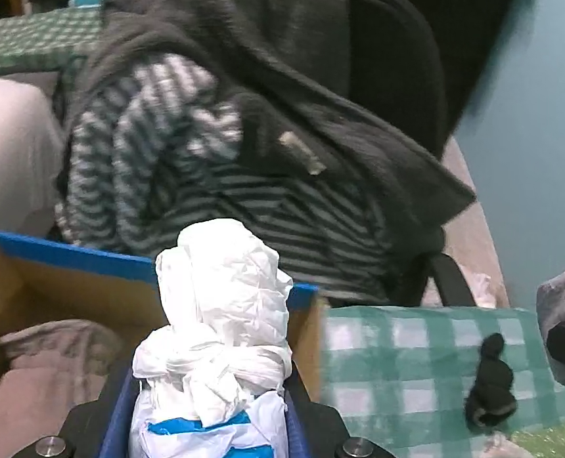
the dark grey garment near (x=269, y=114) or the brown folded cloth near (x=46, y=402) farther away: the dark grey garment
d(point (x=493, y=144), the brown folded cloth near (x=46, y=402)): 1021 millimeters
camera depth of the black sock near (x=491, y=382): 310 millimeters
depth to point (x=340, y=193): 526 millimeters
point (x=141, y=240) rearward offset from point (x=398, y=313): 89 millimeters
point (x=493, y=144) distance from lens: 895 millimeters
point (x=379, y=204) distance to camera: 502 millimeters
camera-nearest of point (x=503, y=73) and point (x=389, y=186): point (x=389, y=186)
